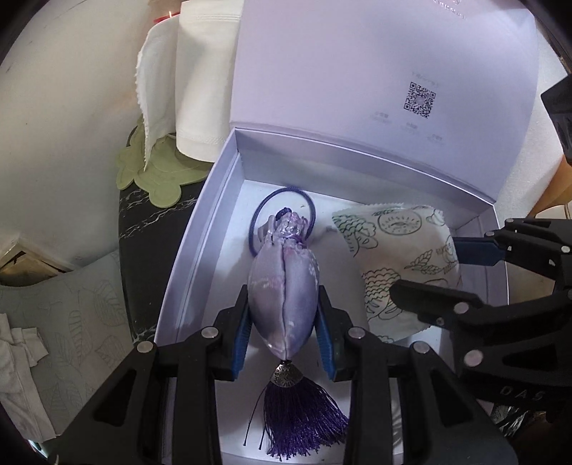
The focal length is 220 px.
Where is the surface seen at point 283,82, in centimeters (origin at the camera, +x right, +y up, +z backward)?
(0.0, 9.8, -12.1)

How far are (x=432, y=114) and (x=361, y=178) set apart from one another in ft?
0.243

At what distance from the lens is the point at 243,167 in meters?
0.168

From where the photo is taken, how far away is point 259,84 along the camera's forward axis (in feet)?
0.405

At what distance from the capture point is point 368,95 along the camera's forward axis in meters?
0.114

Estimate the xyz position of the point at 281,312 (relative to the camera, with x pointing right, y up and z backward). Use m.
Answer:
(-0.001, -0.033, -0.087)

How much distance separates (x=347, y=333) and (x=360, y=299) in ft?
0.272

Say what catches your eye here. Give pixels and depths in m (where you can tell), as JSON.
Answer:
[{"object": "purple tassel", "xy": [300, 419]}, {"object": "green mat", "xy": [157, 175]}, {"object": "open lavender box", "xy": [200, 229]}, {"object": "box lid", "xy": [386, 79], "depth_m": 0.098}, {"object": "lilac satin sachet", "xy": [284, 286], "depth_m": 0.092}]

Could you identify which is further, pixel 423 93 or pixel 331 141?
pixel 331 141

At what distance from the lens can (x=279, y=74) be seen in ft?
0.383

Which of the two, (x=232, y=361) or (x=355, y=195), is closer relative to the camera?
(x=232, y=361)

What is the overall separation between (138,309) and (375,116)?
0.219 meters

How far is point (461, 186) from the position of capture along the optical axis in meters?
0.135

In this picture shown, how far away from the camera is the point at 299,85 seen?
121mm

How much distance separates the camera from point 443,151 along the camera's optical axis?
123 mm

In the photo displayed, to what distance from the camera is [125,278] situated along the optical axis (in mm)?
140

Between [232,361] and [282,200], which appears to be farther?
[282,200]
